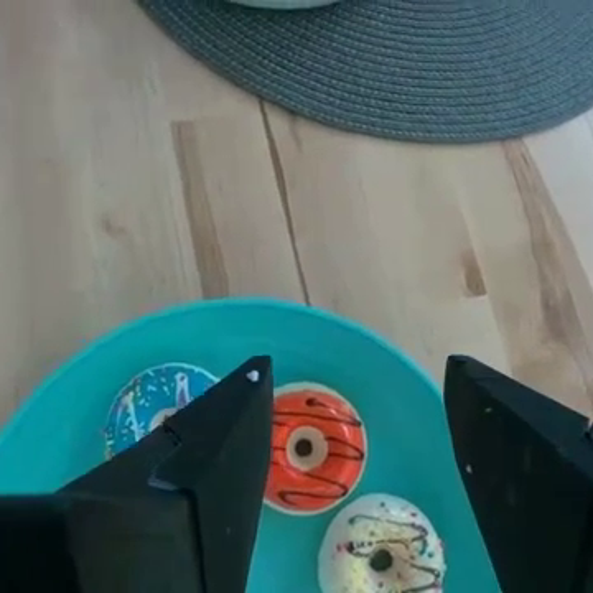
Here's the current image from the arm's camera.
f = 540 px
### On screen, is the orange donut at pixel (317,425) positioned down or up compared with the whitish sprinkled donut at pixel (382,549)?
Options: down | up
up

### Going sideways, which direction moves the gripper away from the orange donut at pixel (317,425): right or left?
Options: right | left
right

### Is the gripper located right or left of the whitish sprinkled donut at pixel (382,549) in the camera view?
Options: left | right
left

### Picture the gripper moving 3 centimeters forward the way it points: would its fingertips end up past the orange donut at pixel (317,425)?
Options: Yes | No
No

